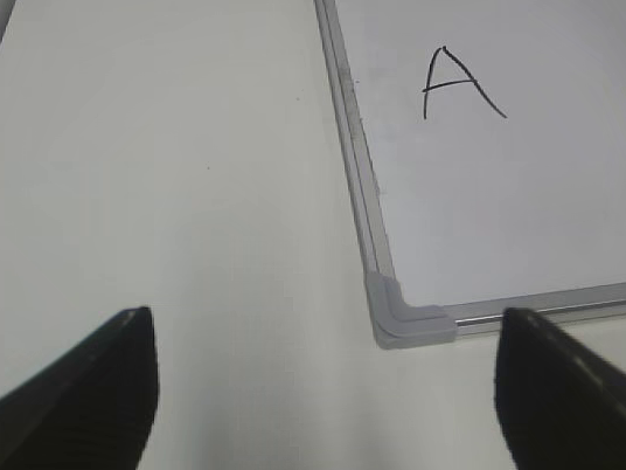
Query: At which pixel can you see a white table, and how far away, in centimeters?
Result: 164,172, 45.0cm
